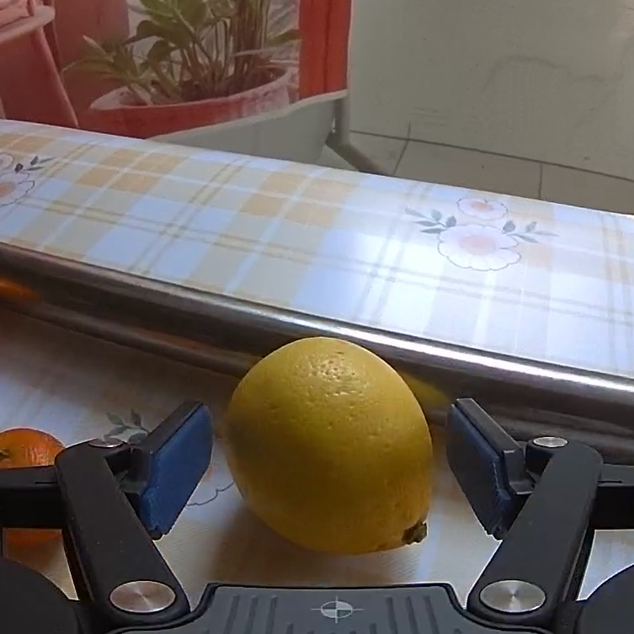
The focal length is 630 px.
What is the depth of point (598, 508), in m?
0.084
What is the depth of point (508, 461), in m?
0.096
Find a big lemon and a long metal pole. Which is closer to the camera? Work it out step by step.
Big lemon: pixel (327, 431), depth ≈ 14.9 cm
Long metal pole: pixel (631, 419), depth ≈ 18.0 cm
Compare the depths: 14.9 < 18.0
Answer: big lemon
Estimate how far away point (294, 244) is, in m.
0.292
